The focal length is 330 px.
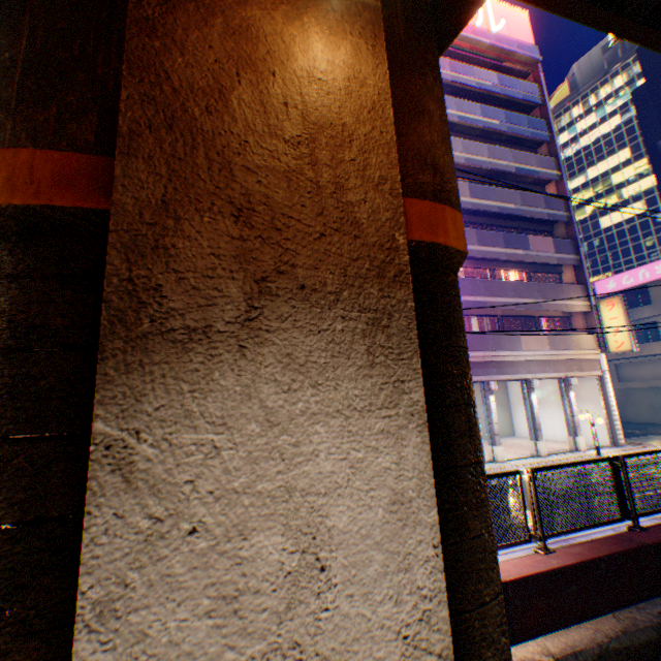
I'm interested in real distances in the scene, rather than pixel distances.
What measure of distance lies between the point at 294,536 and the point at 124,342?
1111mm

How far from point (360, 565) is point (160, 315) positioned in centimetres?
144

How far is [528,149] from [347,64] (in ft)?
97.1

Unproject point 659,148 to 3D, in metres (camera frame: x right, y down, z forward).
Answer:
(48.33, -26.79, 48.56)

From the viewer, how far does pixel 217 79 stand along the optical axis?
181 cm

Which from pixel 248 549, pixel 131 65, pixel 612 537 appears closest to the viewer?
pixel 248 549

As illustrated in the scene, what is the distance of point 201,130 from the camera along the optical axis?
1.72m

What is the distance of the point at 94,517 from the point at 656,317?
3647 cm

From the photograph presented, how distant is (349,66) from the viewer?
210 cm

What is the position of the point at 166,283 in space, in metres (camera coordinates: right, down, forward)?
(-0.75, -0.21, 1.51)

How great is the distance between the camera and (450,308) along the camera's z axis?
2436 millimetres

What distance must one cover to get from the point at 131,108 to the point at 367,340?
164 centimetres

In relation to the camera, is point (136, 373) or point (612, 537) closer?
point (136, 373)

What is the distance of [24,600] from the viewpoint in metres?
1.43

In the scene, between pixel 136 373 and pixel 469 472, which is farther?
pixel 469 472

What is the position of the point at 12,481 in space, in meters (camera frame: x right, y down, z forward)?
(-1.45, 0.69, 1.51)

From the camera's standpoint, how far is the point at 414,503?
1619 millimetres

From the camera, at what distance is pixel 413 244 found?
2.37m

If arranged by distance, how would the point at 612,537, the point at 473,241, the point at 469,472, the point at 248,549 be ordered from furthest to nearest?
the point at 473,241 > the point at 612,537 > the point at 469,472 > the point at 248,549

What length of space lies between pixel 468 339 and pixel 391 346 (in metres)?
17.7

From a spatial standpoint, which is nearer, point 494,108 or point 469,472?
point 469,472

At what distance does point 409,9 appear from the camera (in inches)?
114

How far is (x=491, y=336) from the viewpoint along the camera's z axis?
18453 millimetres
